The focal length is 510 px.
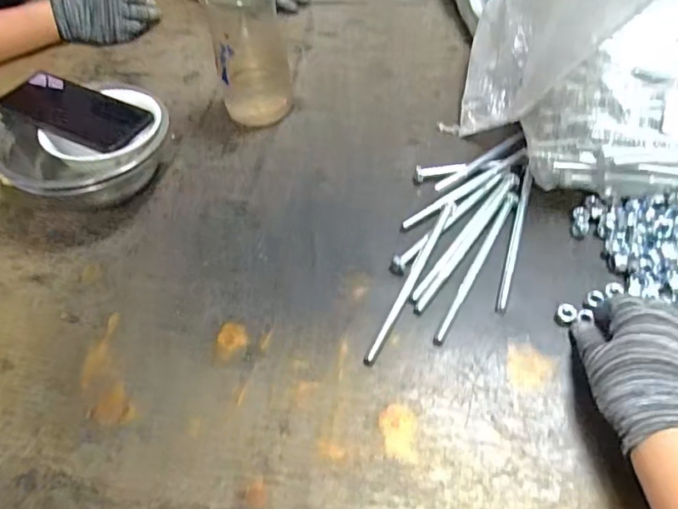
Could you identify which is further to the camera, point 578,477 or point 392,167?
point 392,167

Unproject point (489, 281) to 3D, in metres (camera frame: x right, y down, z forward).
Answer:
(0.144, 0.026, 0.493)

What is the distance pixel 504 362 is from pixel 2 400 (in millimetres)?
444

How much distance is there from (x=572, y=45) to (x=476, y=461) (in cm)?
39.7

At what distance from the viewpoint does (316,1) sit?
832mm

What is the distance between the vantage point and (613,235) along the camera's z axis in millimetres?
512

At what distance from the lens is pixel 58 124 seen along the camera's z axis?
0.541 m

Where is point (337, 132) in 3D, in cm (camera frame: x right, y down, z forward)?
(-0.2, -15.6, 64.5)

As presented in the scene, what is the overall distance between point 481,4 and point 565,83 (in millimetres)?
248

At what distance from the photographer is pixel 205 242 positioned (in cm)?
54.1

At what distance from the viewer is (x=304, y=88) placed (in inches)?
27.49

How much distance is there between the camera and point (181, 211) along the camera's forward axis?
1.893ft

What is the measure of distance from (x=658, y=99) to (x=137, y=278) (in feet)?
1.789

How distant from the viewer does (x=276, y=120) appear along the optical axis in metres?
0.659

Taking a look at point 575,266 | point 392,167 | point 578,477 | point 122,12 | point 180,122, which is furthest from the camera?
point 122,12

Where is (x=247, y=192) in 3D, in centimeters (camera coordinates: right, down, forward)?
(-10.7, -7.3, 58.6)

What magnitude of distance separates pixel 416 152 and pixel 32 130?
1.444 feet

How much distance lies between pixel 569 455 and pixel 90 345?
0.425 metres

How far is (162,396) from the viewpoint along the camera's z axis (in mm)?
448

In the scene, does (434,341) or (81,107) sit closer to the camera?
(434,341)

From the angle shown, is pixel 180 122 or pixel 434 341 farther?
pixel 180 122

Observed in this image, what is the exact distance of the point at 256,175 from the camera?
60.2cm

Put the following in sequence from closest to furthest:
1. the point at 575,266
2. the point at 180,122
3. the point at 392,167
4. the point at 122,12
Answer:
1. the point at 575,266
2. the point at 392,167
3. the point at 180,122
4. the point at 122,12
